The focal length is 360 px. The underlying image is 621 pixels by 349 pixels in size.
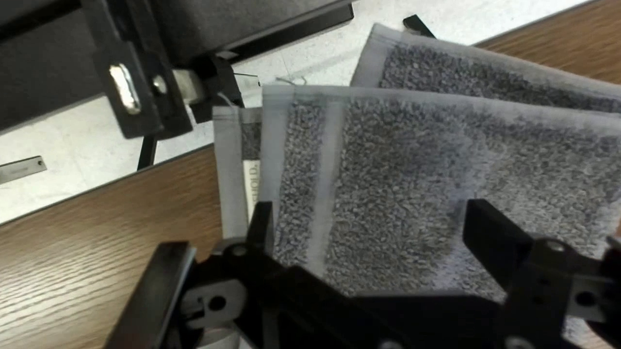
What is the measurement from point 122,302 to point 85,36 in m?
0.15

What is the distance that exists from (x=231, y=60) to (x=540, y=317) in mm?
183

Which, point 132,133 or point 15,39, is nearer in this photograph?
point 132,133

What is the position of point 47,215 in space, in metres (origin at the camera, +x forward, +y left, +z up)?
(0.203, 0.150, -0.023)

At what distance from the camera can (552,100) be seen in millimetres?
148

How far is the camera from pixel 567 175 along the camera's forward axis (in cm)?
14.8

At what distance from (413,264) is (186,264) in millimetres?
107

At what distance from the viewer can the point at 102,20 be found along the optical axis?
0.428ft

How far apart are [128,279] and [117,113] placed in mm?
116

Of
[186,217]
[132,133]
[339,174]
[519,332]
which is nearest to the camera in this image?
[519,332]

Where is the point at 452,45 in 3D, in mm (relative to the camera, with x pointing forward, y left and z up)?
(152, -60, 56)

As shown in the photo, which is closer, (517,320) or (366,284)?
(517,320)

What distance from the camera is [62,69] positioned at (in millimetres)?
176

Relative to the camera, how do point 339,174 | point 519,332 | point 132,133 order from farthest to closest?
point 339,174 → point 132,133 → point 519,332

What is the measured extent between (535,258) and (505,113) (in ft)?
0.21

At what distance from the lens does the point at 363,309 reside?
0.08 m

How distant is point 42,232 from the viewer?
20.5 cm

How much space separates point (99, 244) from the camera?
20.5 cm

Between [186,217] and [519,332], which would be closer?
[519,332]

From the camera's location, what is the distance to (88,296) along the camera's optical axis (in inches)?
8.42

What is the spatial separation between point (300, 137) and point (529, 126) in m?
0.10

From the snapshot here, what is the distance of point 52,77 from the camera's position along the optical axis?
0.18m

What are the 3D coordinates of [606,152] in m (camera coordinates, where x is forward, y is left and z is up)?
(0.143, -0.118, 0.009)
